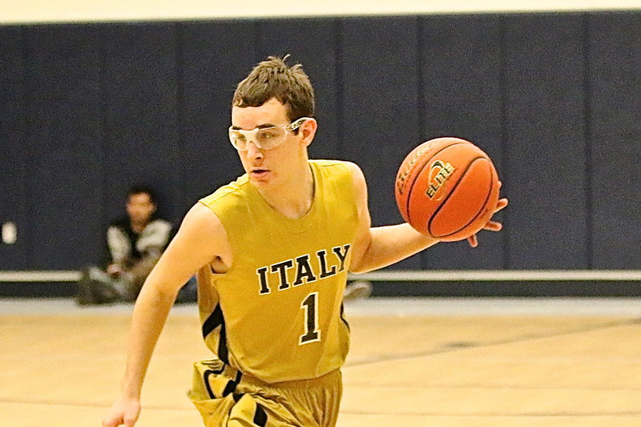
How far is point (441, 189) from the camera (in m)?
9.09
